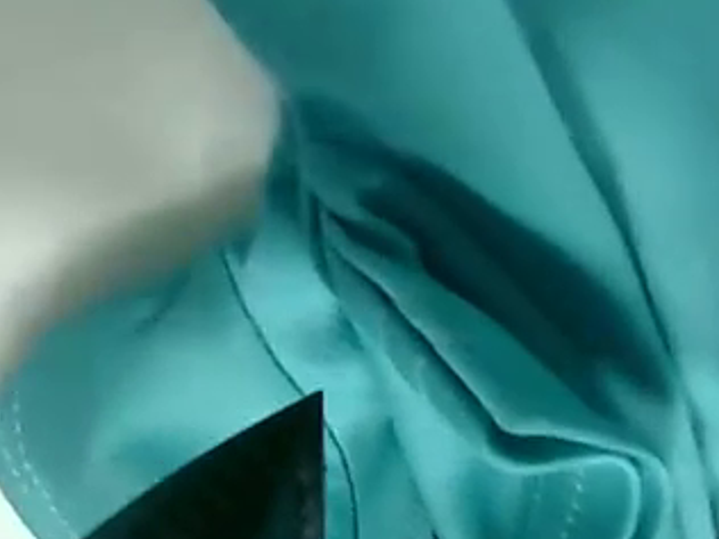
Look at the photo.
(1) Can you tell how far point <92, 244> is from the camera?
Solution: 147 millimeters
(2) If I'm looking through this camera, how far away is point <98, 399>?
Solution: 144 millimeters
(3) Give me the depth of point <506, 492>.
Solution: 143 millimeters
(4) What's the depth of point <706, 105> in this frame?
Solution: 128 millimeters
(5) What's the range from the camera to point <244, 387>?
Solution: 141 millimeters
